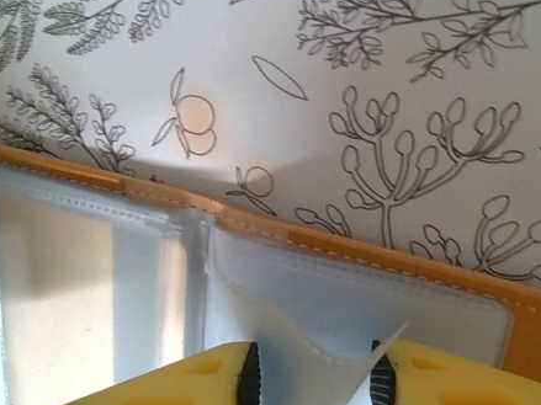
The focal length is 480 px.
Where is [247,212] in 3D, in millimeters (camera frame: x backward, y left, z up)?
(-109, 5, -2)

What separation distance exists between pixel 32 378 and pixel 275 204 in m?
0.096

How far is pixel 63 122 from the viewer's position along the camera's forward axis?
12.2 centimetres

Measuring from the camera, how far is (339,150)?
0.317 ft

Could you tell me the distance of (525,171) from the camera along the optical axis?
8.4 cm

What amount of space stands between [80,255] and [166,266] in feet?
0.084

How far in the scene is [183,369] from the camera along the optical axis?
0.080 meters

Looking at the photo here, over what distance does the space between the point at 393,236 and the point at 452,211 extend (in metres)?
0.013

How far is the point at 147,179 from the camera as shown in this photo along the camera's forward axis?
4.62 inches

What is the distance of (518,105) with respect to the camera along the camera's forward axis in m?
0.081

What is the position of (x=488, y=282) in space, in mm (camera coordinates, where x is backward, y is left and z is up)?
(-89, -42, -15)

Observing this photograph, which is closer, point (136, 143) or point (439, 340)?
point (439, 340)

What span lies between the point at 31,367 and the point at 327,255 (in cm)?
9.9

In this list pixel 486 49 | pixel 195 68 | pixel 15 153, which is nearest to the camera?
pixel 486 49

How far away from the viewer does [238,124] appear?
0.104 metres

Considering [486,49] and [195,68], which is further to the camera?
[195,68]

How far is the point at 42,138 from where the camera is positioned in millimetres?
126
